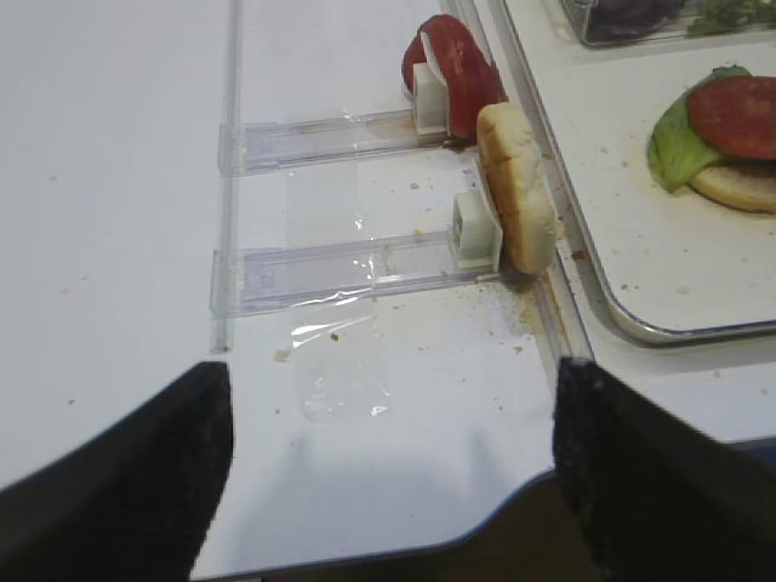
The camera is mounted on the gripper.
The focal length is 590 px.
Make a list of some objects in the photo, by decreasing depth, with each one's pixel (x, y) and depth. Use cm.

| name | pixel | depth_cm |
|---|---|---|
| white plastic slider | [429, 90] | 34.7 |
| green lettuce leaf | [677, 153] | 34.2 |
| tomato slice | [473, 83] | 33.9 |
| tomato slice | [736, 115] | 33.4 |
| bread bun | [749, 187] | 32.8 |
| white tray | [683, 266] | 31.8 |
| clear tape | [336, 359] | 30.0 |
| white plastic slider | [477, 229] | 29.4 |
| bread bun | [511, 161] | 25.4 |

